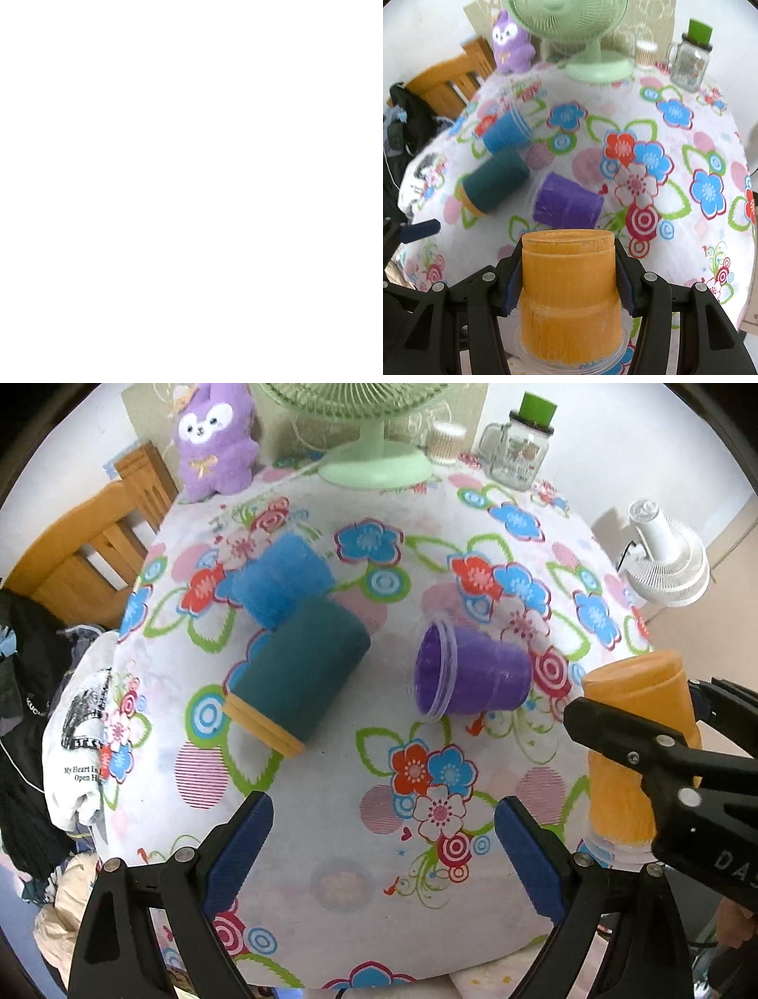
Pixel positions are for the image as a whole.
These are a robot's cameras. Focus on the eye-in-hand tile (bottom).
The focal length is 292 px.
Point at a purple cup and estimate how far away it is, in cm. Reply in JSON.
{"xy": [469, 677], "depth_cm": 17.4}
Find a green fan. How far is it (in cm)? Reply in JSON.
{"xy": [374, 463], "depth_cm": 30.5}
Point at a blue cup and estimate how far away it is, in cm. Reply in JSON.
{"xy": [280, 582], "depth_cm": 20.1}
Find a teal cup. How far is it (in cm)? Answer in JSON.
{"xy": [303, 673], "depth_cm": 18.3}
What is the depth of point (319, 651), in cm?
18.9
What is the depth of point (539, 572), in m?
0.285
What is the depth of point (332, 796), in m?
0.213
